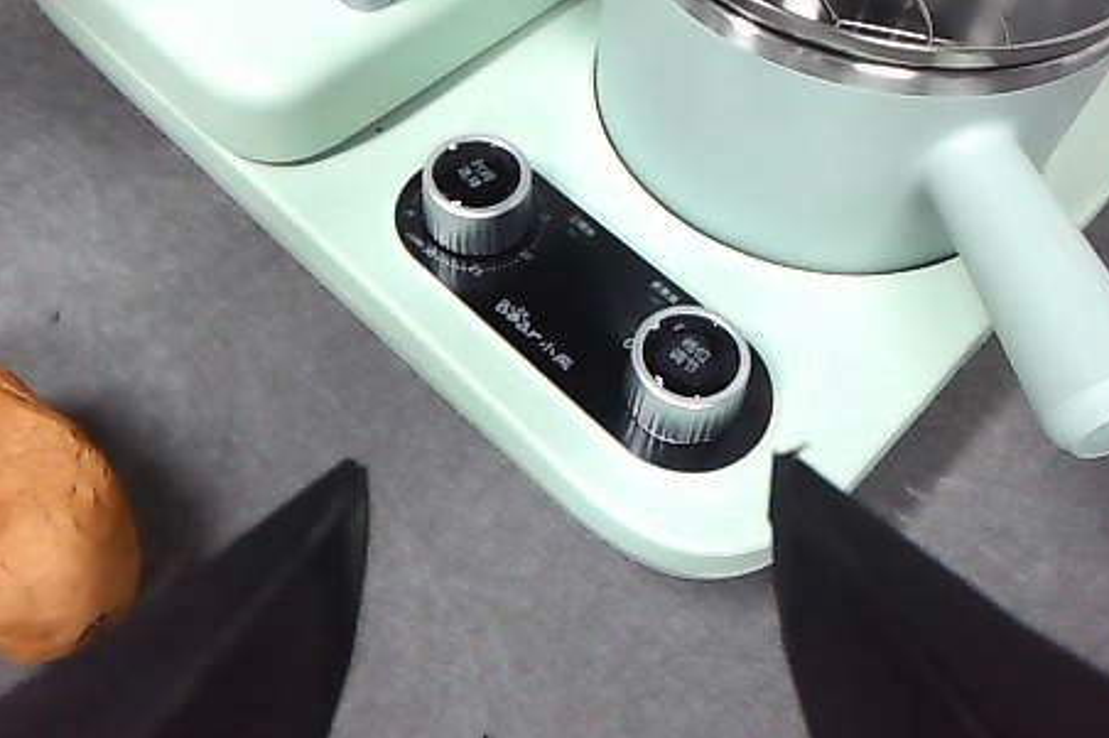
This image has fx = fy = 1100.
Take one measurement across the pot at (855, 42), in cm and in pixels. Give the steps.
True size ~ 14.1 cm
Opposite edges: (602, 109), (1083, 103)
Size in pixels = sqrt((1083 - 602)**2 + (109 - 103)**2) = 481 px
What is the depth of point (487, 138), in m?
0.337
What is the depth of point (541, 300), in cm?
32.7
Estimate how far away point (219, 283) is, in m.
0.392
